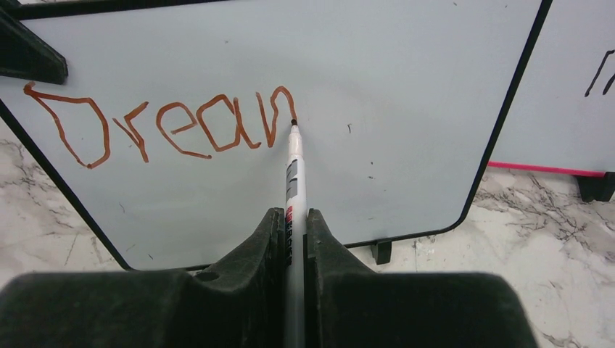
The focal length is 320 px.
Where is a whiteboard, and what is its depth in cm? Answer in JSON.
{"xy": [394, 69], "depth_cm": 18.0}
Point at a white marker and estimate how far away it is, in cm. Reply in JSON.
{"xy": [295, 167], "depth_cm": 16.0}
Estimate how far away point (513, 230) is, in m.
0.32
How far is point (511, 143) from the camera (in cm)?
30.0
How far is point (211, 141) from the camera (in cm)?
19.4
